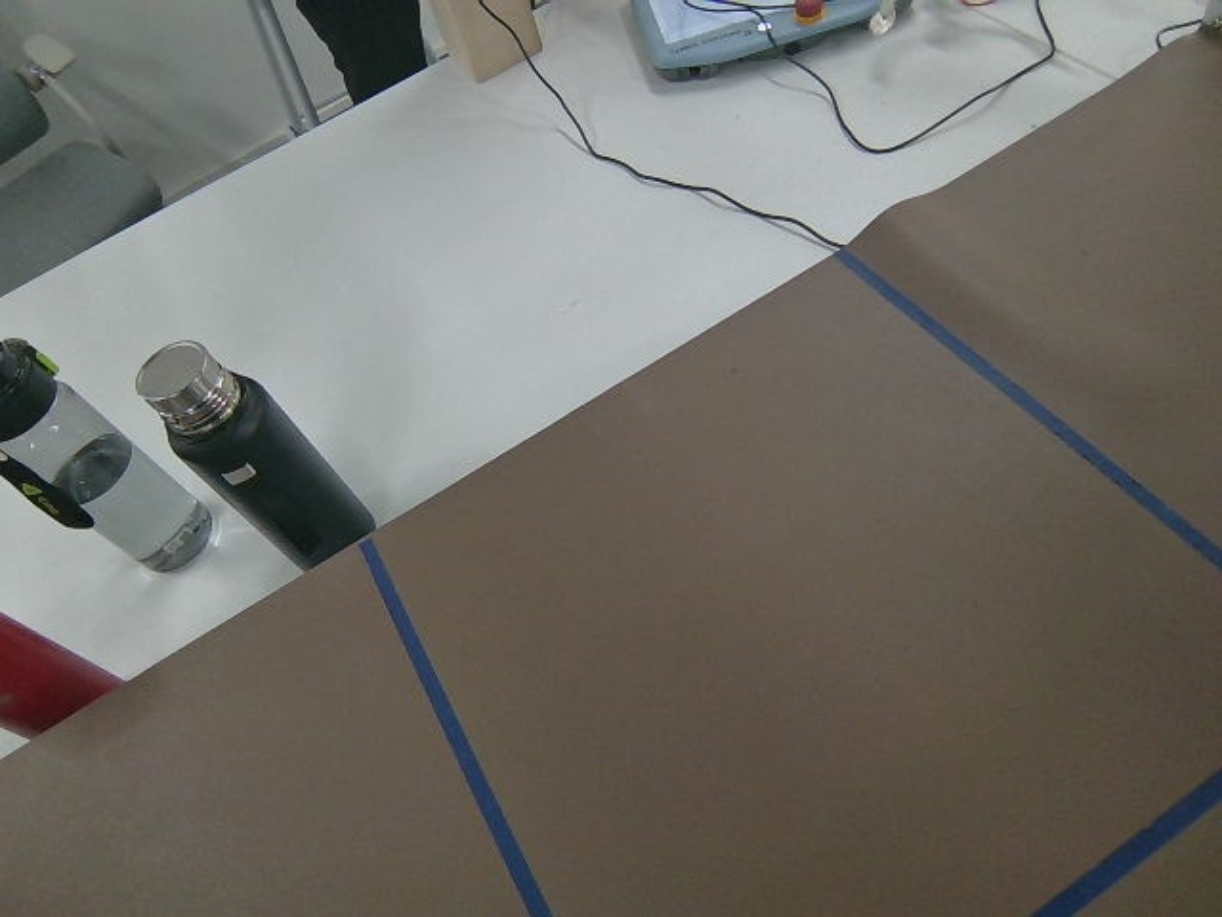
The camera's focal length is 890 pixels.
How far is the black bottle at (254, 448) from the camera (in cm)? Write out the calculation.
Actual size ≈ 6.6 cm
Opposite edges: (212, 486), (288, 420)
Apparent size = √((288 − 212)² + (486 − 420)²) = 101 px
Depth = focal length × actual size ÷ apparent size = 890 × 6.6 ÷ 101 = 58.2 cm
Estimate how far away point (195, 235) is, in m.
1.026
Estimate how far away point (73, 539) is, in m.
0.795
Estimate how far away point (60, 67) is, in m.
1.729
